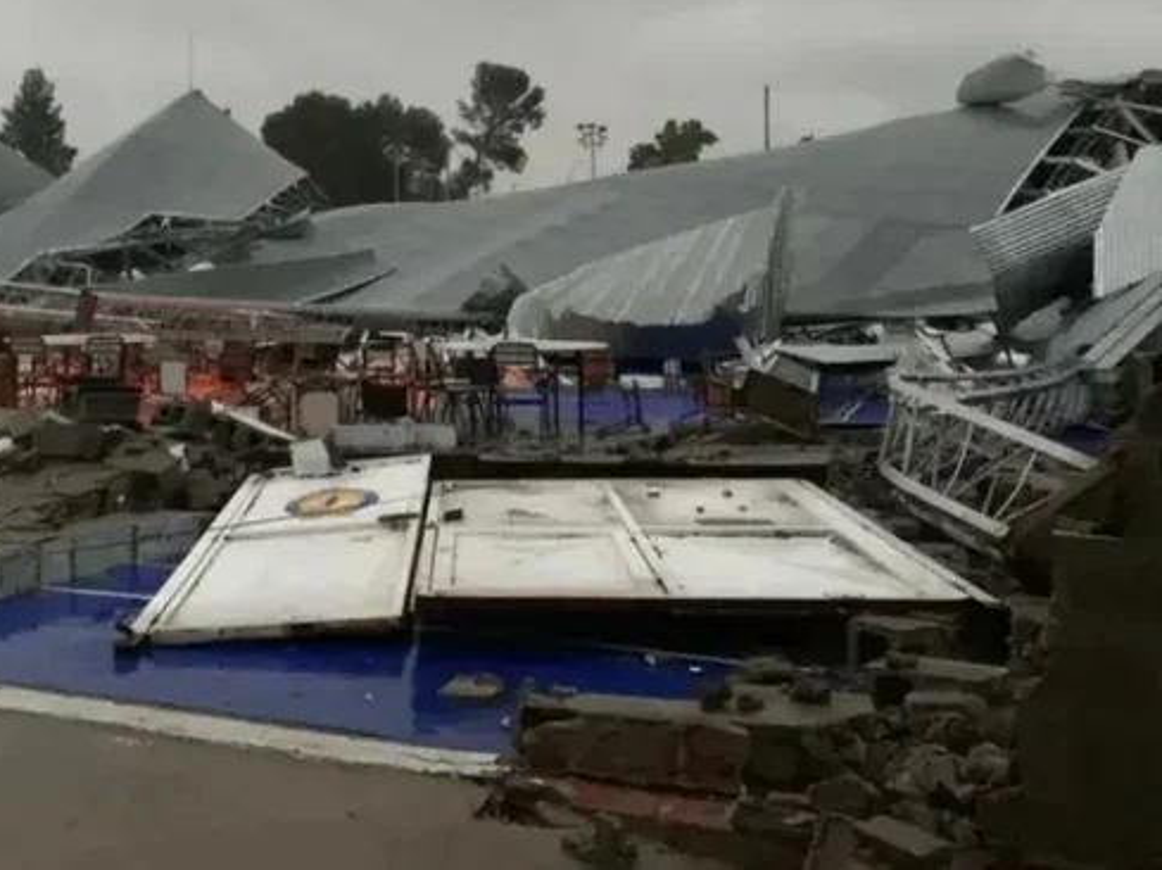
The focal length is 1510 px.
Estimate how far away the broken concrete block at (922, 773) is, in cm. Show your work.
Edges: (886, 784), (959, 784)
Actual size ≈ 19.9 cm
Size in pixels = 959 − 886 = 73 px
Depth = focal length × actual size / size in pixels = 1510 × 19.9 / 73 = 411.6 cm
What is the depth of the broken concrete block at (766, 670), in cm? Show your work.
Edges: (736, 668), (798, 672)
Actual size ≈ 22.5 cm
Size in pixels = √((798 − 736)² + (672 − 668)²) = 62 px
Depth = focal length × actual size / size in pixels = 1510 × 22.5 / 62 = 548.0 cm
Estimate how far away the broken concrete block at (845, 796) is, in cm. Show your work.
Edges: (813, 786), (880, 802)
Actual size ≈ 18.3 cm
Size in pixels = √((880 − 813)² + (802 − 786)²) = 69 px
Depth = focal length × actual size / size in pixels = 1510 × 18.3 / 69 = 400.5 cm
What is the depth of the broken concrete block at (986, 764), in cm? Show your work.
Edges: (961, 763), (1012, 763)
Actual size ≈ 13.8 cm
Size in pixels = 1012 − 961 = 51 px
Depth = focal length × actual size / size in pixels = 1510 × 13.8 / 51 = 408.6 cm
